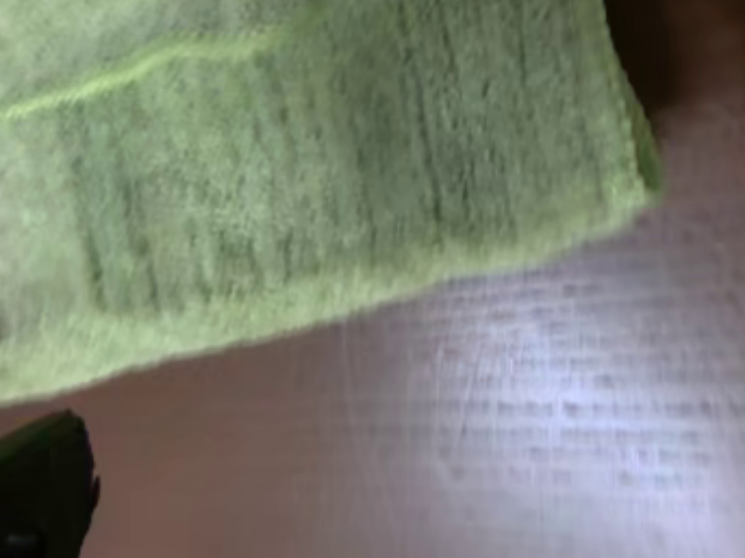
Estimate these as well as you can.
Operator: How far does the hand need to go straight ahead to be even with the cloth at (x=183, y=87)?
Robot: approx. 69 mm
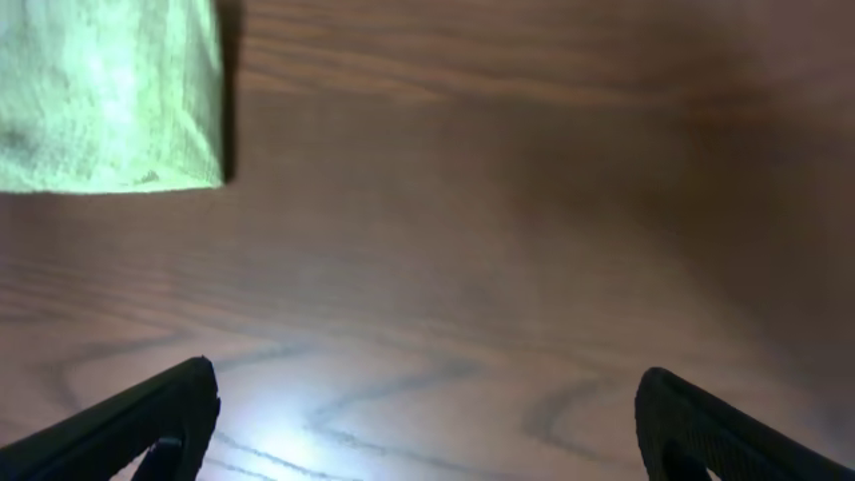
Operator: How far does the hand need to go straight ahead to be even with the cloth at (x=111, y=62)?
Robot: approx. 237 mm
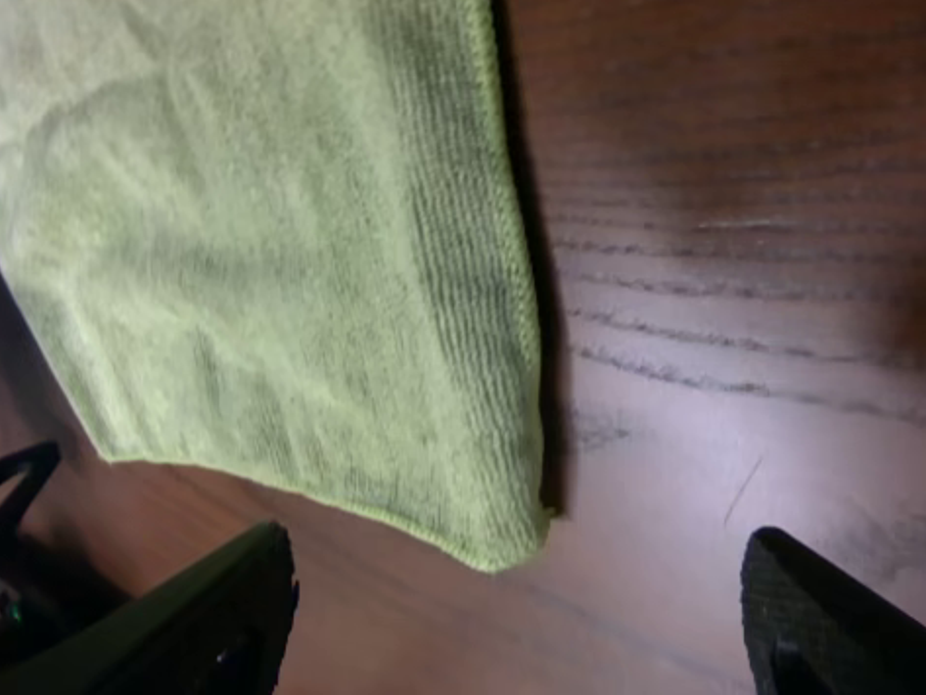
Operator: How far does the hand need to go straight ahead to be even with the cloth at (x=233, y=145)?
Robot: approx. 119 mm
